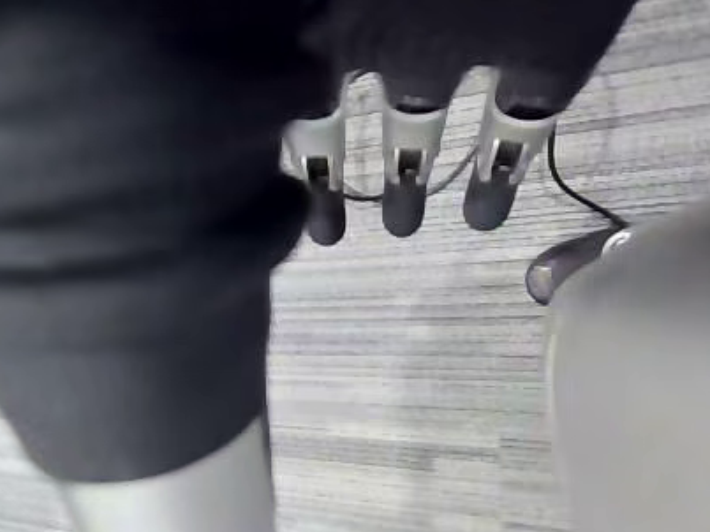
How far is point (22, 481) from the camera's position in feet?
2.883

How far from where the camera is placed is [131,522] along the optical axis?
6.4 cm

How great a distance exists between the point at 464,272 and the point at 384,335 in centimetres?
11.6

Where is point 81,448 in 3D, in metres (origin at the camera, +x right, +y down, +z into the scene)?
(-0.031, 0.021, 0.060)

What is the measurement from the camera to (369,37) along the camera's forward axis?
2.83 inches

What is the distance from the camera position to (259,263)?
6.2 centimetres

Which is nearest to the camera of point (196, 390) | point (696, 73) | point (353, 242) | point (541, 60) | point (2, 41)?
point (2, 41)

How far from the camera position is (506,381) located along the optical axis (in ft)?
1.779

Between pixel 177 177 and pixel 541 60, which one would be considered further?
pixel 541 60

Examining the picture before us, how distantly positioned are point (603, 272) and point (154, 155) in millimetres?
225

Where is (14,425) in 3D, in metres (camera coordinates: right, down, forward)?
(-0.040, 0.019, 0.063)

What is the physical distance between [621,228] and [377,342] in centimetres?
28.0

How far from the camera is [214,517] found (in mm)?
68

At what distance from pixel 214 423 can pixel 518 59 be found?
6.8cm

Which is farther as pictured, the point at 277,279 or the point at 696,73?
the point at 277,279

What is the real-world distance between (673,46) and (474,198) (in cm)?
47.3

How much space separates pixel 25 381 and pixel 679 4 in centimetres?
61.6

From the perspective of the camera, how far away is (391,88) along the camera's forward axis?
93mm

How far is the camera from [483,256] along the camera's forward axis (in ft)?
1.860

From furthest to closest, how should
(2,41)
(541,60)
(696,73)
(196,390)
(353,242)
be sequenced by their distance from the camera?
1. (353,242)
2. (696,73)
3. (541,60)
4. (196,390)
5. (2,41)

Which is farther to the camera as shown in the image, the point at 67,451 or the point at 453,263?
the point at 453,263

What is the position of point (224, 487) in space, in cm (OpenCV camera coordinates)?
(-1.7, 2.9, 6.9)

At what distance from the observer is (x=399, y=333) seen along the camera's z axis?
602 mm
